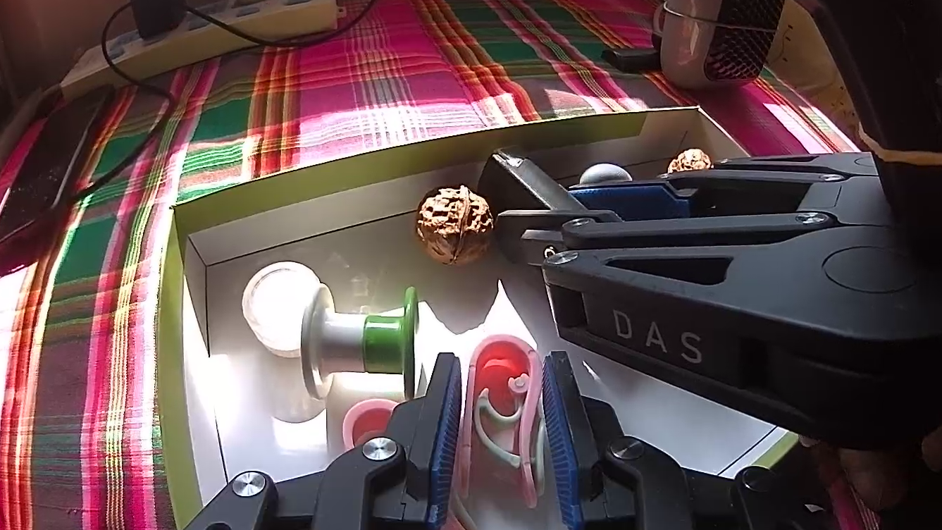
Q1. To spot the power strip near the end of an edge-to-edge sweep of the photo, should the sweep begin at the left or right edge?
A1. Right

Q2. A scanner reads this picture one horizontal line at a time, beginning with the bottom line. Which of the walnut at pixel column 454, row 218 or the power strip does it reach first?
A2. The walnut

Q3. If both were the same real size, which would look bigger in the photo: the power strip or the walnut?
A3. The walnut

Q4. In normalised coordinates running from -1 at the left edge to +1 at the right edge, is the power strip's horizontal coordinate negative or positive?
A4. Negative

